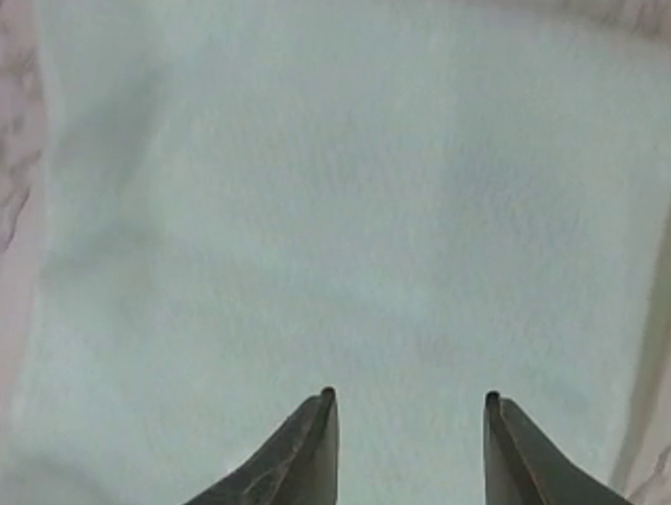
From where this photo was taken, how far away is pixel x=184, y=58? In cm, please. 30.6 centimeters
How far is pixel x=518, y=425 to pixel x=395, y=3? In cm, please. 17.7 centimeters
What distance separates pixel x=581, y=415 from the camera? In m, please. 0.244 meters
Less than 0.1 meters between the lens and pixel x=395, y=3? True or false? false
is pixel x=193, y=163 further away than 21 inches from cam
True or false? false
